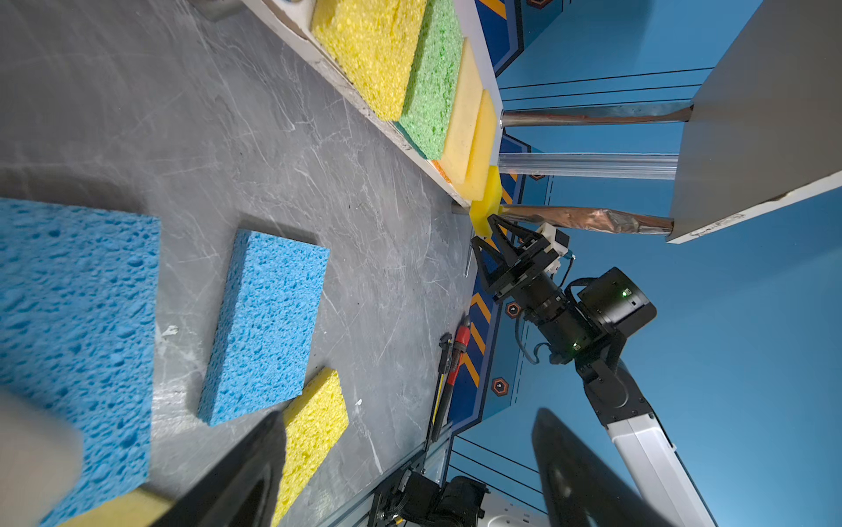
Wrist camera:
Tapping the blue sponge at 276,271 on its right side as the camera sees it: will that move the blue sponge at 276,271 away from the green sponge at 431,90?
1. no
2. yes
Answer: 2
Sorting the small yellow sponge at 317,412 and the green sponge at 431,90 by pixel row counted from the top, smallest first, which ends up first in the list: the green sponge at 431,90 or the small yellow sponge at 317,412?
1. the green sponge
2. the small yellow sponge
Answer: 1
Which way do you tap the green sponge at 431,90, right or left in this view, to close the gap between it and the blue sponge at 276,271?
1. left
2. right
Answer: 1
Reading the photo as a north-up map, which of the small yellow sponge at 317,412 or the green sponge at 431,90 would you reach first when walking in from its southern edge?
1. the small yellow sponge
2. the green sponge
Answer: 1
